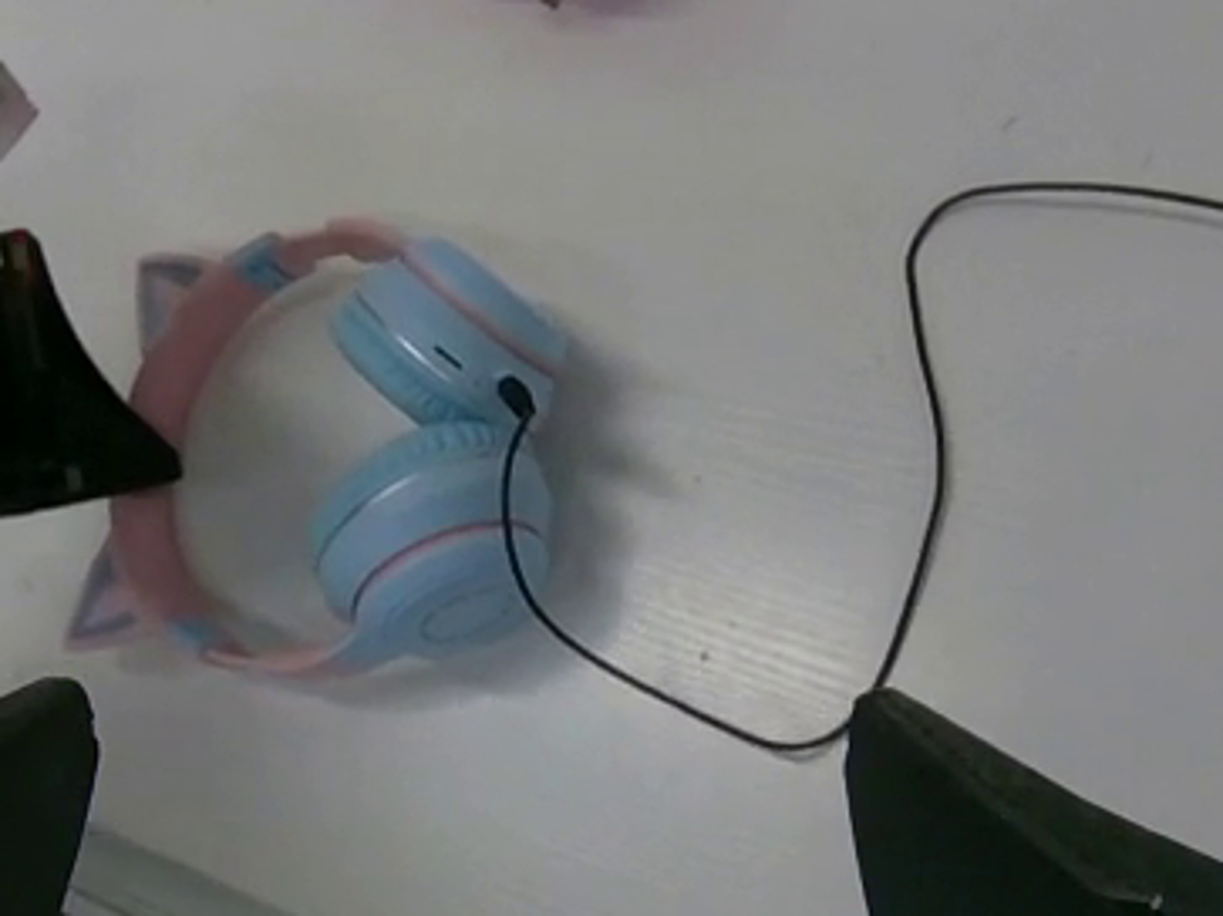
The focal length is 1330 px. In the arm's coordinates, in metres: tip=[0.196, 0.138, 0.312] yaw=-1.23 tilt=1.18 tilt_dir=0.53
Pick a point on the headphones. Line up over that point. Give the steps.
Headphones: pixel (419, 469)
Where the gripper would land: (910, 832)
Offset right in the image ≈ -0.135 m
Offset up in the image ≈ 0.115 m
Image right, in the arm's axes = (cos(yaw), sin(yaw)) = (cos(-1.23), sin(-1.23)) = (0.334, -0.942)
Image up, in the arm's axes = (-sin(yaw), cos(yaw)) = (0.942, 0.334)
Move = offset right × image right + offset up × image up = -0.135 × (0.334, -0.942) + 0.115 × (0.942, 0.334) = (0.063, 0.166) m
Target = tip + move = (0.196, 0.138) + (0.063, 0.166) = (0.259, 0.304) m
Distance to move = √(0.063² + 0.166²) = 0.178 m
Lined up to begin with (within 0.02 m)? 0.178 ≥ 0.02, so no
